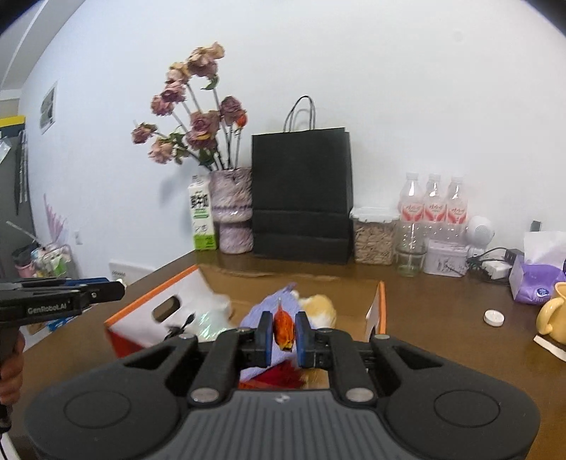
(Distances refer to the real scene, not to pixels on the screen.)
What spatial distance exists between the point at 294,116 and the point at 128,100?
2.580 feet

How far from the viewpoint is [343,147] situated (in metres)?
0.551

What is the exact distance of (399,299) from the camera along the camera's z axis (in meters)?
0.460

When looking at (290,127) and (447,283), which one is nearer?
(447,283)

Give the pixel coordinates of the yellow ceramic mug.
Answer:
(554, 314)

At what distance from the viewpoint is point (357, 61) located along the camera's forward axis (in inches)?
21.72

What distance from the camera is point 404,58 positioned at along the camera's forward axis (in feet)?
1.643

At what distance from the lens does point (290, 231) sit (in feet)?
2.191

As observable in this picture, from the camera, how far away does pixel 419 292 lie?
47.3 centimetres

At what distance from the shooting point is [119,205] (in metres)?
1.058

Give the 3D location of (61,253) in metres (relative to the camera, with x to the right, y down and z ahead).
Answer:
(-1.514, -0.013, 1.309)

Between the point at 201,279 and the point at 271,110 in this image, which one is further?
the point at 271,110

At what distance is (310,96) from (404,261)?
1.656 ft

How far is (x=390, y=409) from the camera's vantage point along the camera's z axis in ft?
0.158

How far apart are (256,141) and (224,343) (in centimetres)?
64.2

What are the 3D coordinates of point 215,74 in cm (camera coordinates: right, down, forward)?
(-14.9, -39.2, 45.9)

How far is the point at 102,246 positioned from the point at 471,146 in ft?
5.507

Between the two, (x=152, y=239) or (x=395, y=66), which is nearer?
(x=395, y=66)
